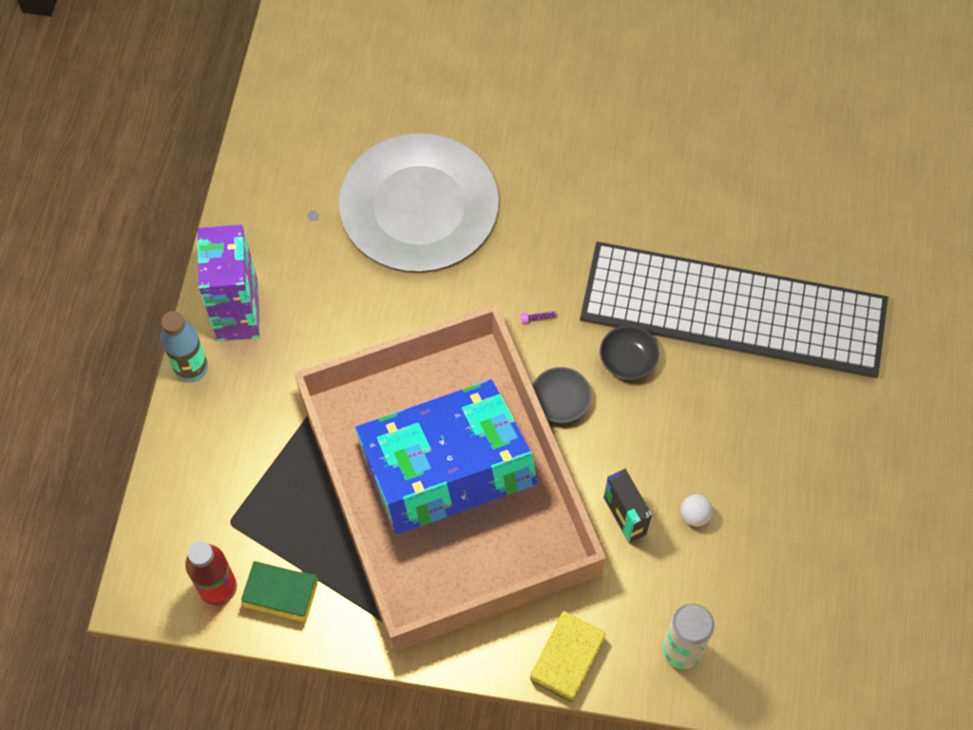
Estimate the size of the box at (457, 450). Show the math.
Actual span ≈ 20.4 cm
Edges: (374, 481), (517, 429)
Span in pixels = √((517 − 374)² + (481 − 429)²) = 152 px
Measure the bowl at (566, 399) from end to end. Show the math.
Actual span ≈ 7.9 cm
Edges: (553, 368), (574, 418)
Span in pixels = √((574 − 553)² + (418 − 368)²) = 54 px
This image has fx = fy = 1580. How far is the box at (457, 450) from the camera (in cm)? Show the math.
Distance from the camera = focal length × actual span / span in pixels = 1580 × 20.4 / 152 = 212.1 cm
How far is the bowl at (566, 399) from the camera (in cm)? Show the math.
Distance from the camera = focal length × actual span / span in pixels = 1580 × 7.9 / 54 = 231.1 cm
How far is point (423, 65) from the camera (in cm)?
249.0
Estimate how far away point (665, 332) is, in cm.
227.9
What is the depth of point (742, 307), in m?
2.296
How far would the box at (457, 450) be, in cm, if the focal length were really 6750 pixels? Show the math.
Distance from the camera = focal length × actual span / span in pixels = 6750 × 20.4 / 152 = 905.9 cm
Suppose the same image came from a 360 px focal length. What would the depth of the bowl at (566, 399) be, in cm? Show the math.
Distance from the camera = focal length × actual span / span in pixels = 360 × 7.9 / 54 = 52.7 cm
